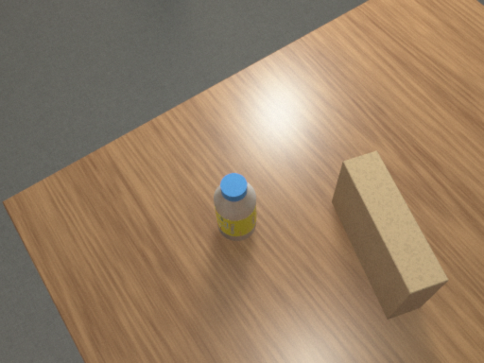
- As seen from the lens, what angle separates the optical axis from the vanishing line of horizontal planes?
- 61 degrees
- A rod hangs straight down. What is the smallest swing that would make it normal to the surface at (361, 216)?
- 90 degrees
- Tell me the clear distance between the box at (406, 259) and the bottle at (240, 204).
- 10.2 centimeters
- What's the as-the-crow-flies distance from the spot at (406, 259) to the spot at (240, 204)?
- 18.7 centimeters
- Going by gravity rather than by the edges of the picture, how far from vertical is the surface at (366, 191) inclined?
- 89 degrees
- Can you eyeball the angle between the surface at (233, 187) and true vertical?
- 90 degrees
